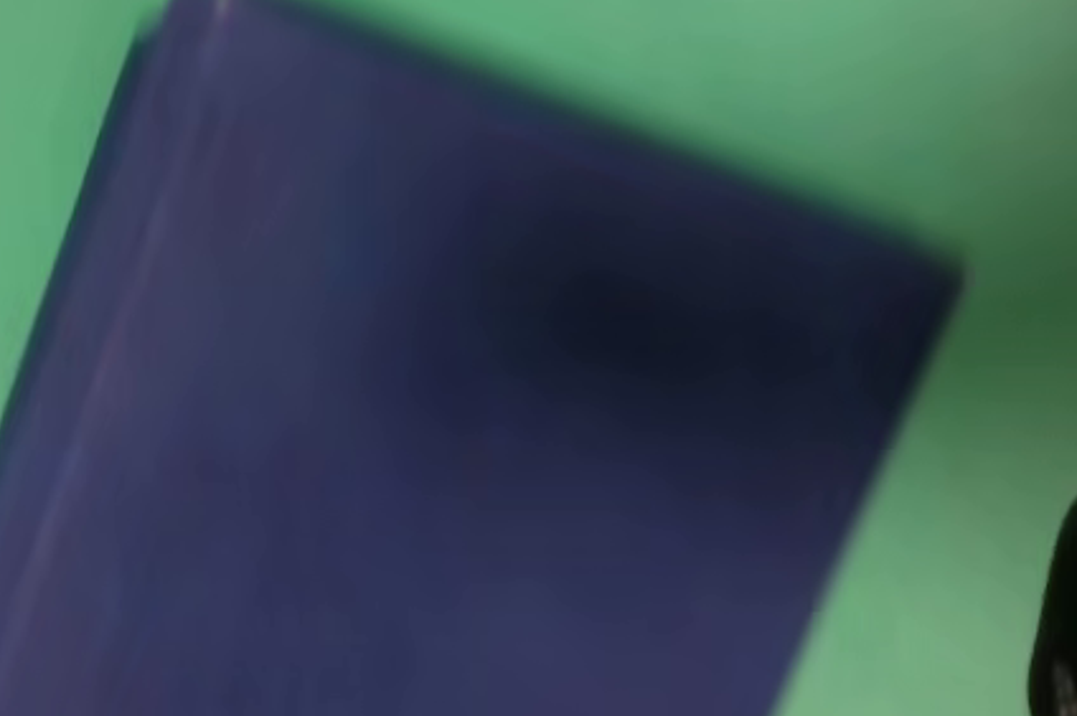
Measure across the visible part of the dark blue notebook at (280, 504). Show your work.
True span ≈ 16.0 cm
Edge pixels: (10, 396), (774, 703)
Span in pixels = √((774 - 10)² + (703 - 396)²) = 823 px
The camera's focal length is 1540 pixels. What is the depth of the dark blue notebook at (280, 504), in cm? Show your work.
Distance from the camera = focal length · true span / span in pixels = 1540 · 16.0 / 823 = 29.9 cm
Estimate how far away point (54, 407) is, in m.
0.296
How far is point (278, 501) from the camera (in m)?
0.298
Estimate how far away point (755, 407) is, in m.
0.295
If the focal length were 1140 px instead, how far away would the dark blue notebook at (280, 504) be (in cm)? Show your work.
Distance from the camera = focal length · true span / span in pixels = 1140 · 16.0 / 823 = 22.2 cm
